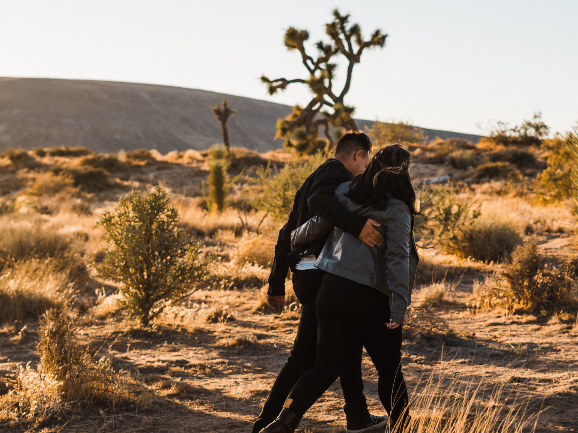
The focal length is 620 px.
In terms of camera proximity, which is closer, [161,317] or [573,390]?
[573,390]

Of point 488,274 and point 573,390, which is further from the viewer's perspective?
point 488,274

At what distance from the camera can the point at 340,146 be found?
3.88 m

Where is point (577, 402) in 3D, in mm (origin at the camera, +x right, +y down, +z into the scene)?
(2200, 1429, 4567)

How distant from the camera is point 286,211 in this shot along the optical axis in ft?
36.6

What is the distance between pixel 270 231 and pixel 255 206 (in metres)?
0.55

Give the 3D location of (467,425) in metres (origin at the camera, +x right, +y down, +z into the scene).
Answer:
(1.21, 1.42, 4.14)

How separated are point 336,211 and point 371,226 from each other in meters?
0.24

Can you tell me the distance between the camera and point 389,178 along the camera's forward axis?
3420 mm

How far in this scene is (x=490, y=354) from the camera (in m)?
6.11

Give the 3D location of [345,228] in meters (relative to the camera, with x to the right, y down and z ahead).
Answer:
(0.32, 0.07, 3.44)

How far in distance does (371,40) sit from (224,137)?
49.5 feet

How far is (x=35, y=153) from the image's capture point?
41.2m

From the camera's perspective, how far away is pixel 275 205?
37.1ft

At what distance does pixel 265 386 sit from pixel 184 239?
8.96ft

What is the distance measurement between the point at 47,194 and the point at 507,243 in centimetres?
1964

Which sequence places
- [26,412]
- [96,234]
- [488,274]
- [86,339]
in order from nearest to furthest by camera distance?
[26,412], [86,339], [488,274], [96,234]

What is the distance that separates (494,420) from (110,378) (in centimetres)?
293

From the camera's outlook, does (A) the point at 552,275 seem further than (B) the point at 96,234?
No

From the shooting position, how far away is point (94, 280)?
10.6 meters

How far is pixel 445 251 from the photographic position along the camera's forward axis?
475 inches

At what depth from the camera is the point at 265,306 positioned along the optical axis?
28.6 feet

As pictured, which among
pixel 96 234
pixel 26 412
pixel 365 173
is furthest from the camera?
pixel 96 234
